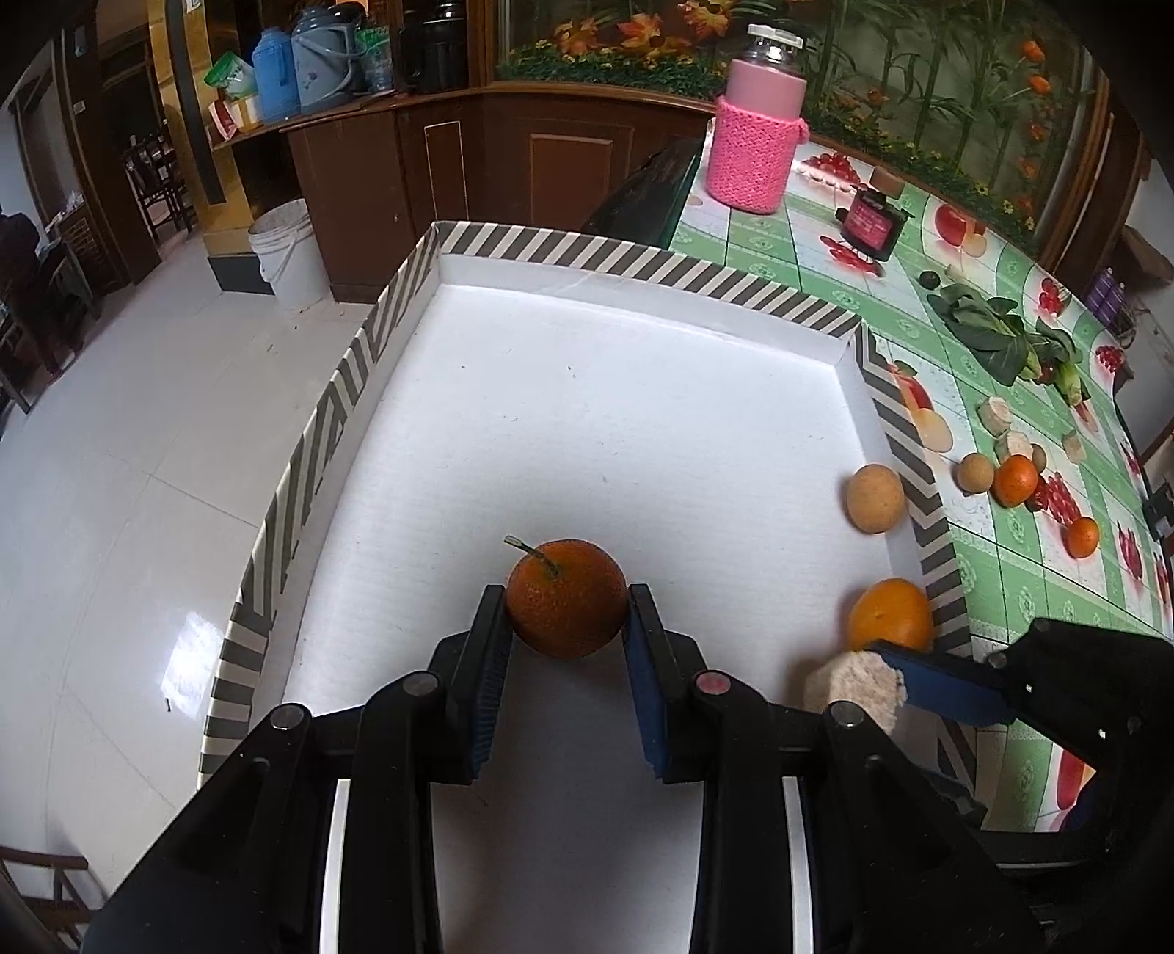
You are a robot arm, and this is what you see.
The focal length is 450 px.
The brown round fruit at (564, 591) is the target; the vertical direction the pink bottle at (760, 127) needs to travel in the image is down.
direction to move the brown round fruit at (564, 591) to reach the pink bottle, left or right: right
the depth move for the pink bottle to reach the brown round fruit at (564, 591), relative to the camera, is closer
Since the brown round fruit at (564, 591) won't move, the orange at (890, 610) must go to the left in the image to meet it.
